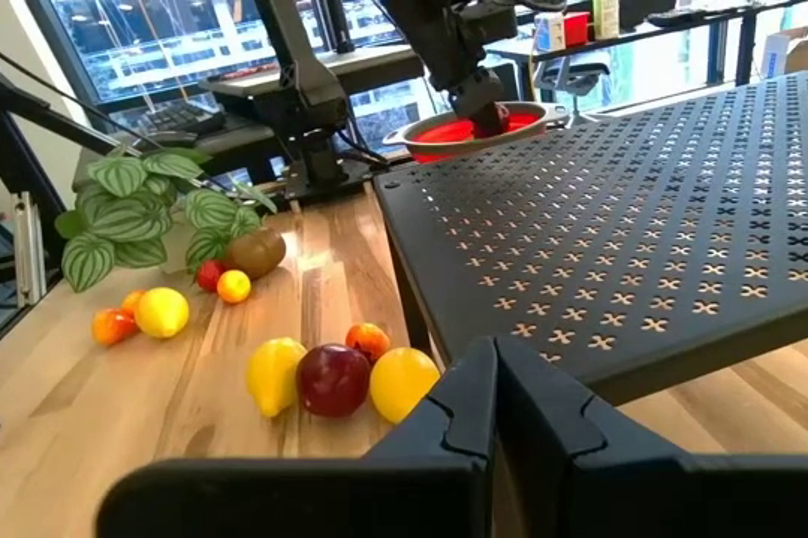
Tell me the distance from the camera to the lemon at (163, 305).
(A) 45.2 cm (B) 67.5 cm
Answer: (A) 45.2 cm
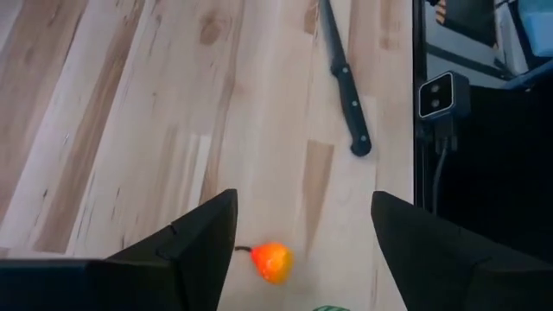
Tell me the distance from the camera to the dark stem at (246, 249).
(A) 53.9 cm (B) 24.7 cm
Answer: (B) 24.7 cm
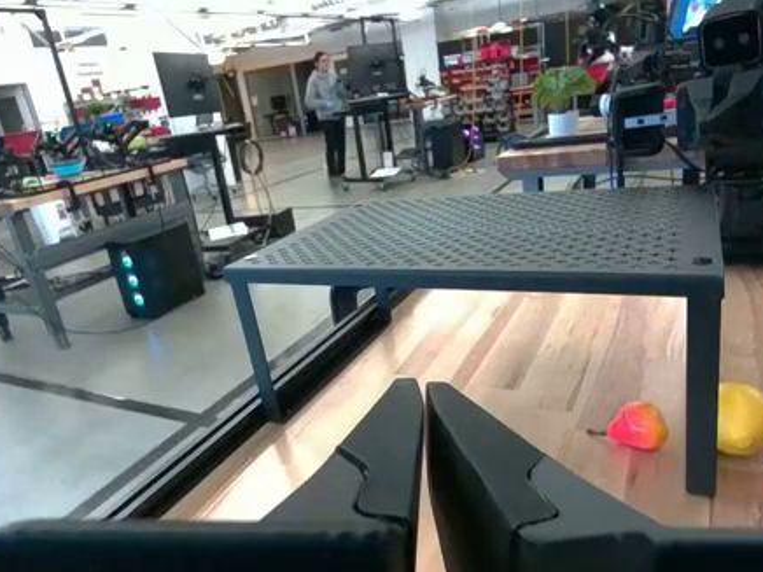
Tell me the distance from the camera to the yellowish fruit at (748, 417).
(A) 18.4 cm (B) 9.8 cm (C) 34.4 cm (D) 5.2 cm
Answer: (C) 34.4 cm
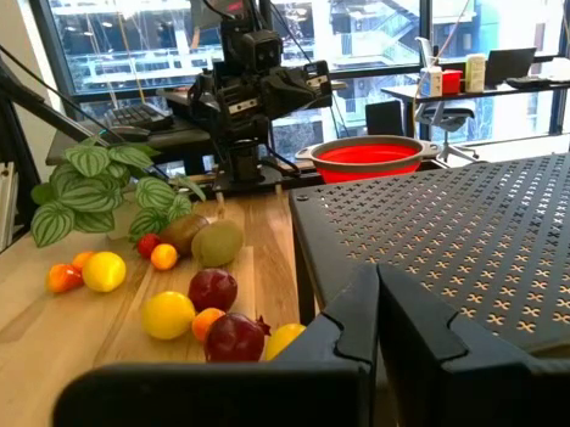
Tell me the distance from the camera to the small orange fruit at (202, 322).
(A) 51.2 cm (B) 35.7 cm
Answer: (B) 35.7 cm
